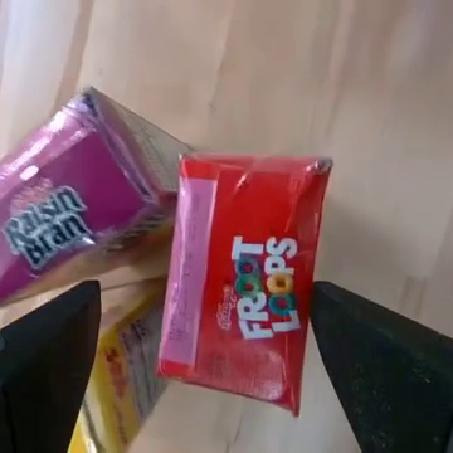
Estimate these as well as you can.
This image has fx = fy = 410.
Getting the magenta Raisin Bran box seen at 52,206 to the yellow box seen at 127,365 means moving it which way on screen, right or left?
right
Image-space vertical direction needed to move the yellow box seen at 127,365 onto the magenta Raisin Bran box seen at 52,206: up or down?
up
